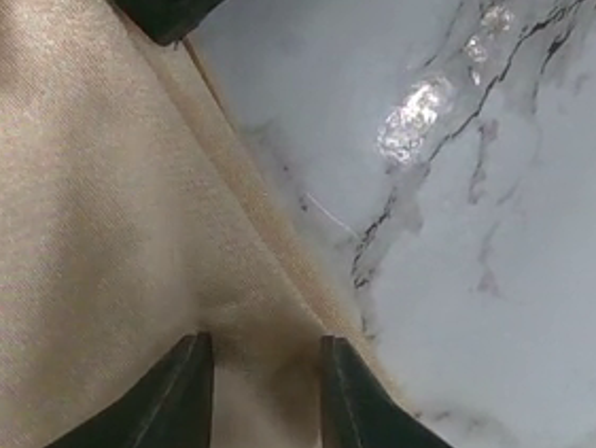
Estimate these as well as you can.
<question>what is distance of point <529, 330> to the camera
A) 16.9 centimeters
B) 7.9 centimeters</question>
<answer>A)</answer>
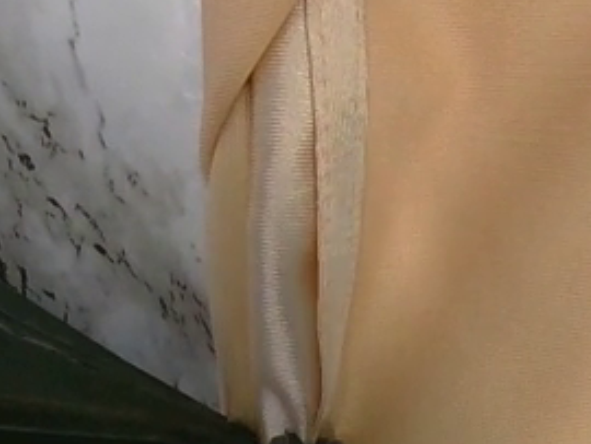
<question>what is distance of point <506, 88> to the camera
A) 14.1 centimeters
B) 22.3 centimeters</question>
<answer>A)</answer>
